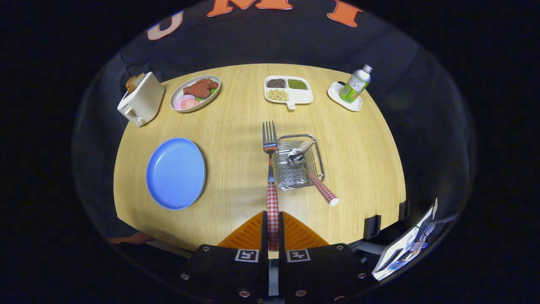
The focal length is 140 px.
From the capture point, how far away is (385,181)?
0.307 m

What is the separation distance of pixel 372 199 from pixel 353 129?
0.784 feet

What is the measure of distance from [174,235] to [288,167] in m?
0.372

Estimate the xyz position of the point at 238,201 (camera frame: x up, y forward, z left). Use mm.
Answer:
(-112, 285, 77)

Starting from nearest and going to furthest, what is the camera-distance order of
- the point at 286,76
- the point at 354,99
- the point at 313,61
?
the point at 354,99
the point at 286,76
the point at 313,61

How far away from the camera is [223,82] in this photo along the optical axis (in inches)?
16.88

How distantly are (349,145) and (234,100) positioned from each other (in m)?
0.375

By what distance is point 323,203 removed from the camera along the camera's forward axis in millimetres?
286

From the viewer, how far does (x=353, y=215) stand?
0.273m

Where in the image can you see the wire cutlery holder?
(298, 162)

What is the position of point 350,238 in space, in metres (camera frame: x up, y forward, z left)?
(-0.238, 0.252, -0.197)

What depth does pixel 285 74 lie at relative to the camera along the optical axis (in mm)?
449

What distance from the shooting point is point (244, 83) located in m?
0.423

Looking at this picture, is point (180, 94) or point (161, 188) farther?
point (180, 94)

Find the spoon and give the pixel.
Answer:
(310,175)

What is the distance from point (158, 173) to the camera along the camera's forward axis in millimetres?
284

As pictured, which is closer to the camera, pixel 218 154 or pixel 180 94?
pixel 218 154

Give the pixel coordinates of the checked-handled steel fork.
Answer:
(270,169)

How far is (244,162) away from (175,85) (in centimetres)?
57.4

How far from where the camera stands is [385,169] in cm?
32.0
